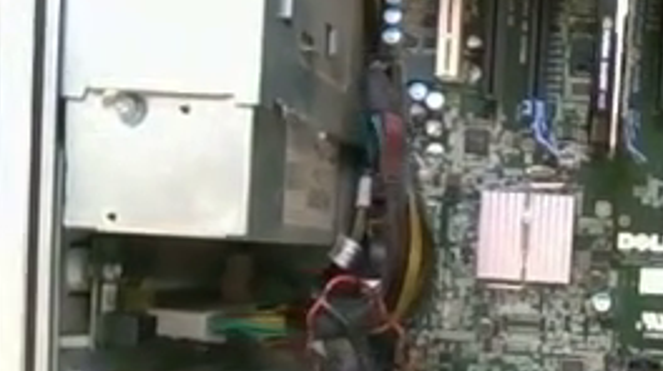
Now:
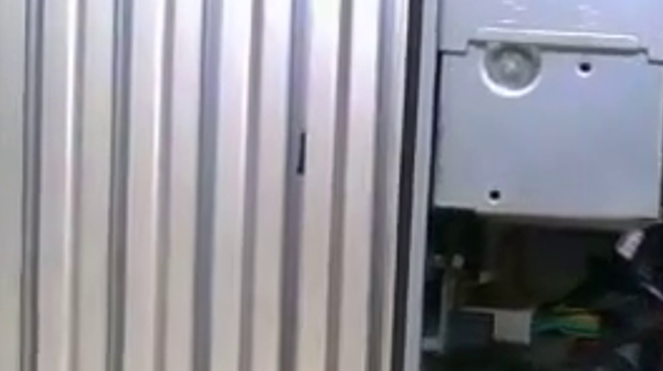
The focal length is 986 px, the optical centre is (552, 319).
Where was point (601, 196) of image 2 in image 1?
[201, 219]
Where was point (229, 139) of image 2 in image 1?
[7, 159]
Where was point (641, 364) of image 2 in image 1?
[329, 360]
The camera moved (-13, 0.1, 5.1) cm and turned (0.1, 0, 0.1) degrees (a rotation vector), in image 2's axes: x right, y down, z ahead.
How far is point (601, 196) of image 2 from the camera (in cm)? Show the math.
In image 1: (201, 219)
Lens distortion: small
Corrected for the turn = (201, 219) rotated by (-0.1, 0, -0.1) degrees = (201, 221)
Parallax in x = 201 - 601 = -400 px
Pixels from centre = 201 - 552 = -351 px
Depth = (focal length * move right - pixels from centre * move ahead) / parallax = (986 * (-13) - (-351) * 5.1) / (-400) = (-12818 - (-1790.1)) / (-400) = -11027.9 / (-400) = 27.6 cm
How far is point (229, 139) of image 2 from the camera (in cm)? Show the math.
In image 1: (7, 159)
Lens distortion: small
Corrected for the turn = (7, 159) rotated by (-0.1, 0, -0.1) degrees = (7, 162)
Parallax in x = 7 - 229 = -222 px
Pixels from centre = 7 - 552 = -545 px
Depth = (focal length * move right - pixels from centre * move ahead) / parallax = (986 * (-13) - (-545) * 5.1) / (-222) = (-12818 - (-2779.5)) / (-222) = -10038.5 / (-222) = 45.2 cm
